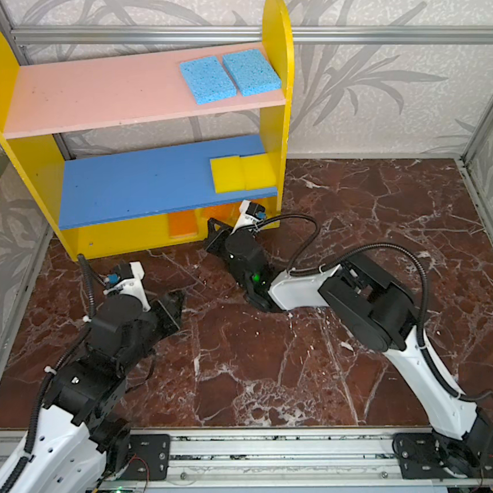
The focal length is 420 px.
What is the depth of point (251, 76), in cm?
78.5
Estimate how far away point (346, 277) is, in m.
0.65
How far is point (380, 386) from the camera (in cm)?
83.5
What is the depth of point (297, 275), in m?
0.72
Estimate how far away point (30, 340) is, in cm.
89.8
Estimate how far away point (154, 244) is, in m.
1.04
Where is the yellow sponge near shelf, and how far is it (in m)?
(259, 173), 0.974 m
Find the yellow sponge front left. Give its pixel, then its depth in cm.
(229, 176), 96.7 cm
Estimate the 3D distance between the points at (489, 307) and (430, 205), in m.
0.30
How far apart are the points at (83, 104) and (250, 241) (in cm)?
39.2
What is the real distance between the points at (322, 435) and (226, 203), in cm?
50.2
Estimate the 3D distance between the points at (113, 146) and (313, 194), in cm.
60.1
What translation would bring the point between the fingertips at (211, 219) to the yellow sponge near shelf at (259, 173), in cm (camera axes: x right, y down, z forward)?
11.4, -10.8, -1.9
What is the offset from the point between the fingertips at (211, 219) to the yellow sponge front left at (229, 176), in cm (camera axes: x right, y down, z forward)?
4.4, -10.0, -2.7
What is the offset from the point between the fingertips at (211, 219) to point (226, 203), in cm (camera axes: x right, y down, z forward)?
3.8, -3.7, -2.7
